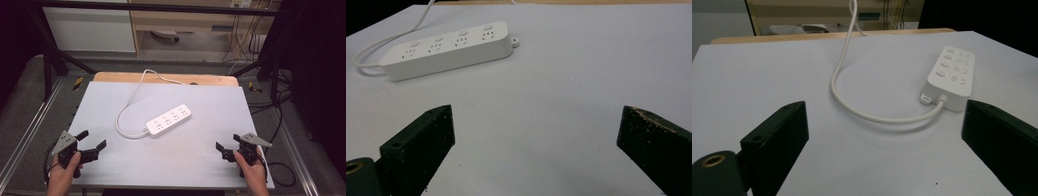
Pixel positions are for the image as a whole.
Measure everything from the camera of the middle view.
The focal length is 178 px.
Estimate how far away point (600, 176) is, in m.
0.13
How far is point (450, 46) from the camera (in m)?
0.26
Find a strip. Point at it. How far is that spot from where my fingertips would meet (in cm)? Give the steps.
Where the fingertips would meet: at (532, 108), depth ≈ 11.2 cm
Strip: at (447, 49), depth ≈ 25.8 cm
Forward = object depth − fingertip depth = 25.8 − 11.2 = 14.6 cm
Right of the fingertips ≈ -11.2 cm
Down from the fingertips ≈ -7.7 cm
Straight-line distance = √(forward² + right² + down²) = √(14.6² + (-11.2)² + (-7.7)²) = 19.9 cm
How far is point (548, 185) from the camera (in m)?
0.13
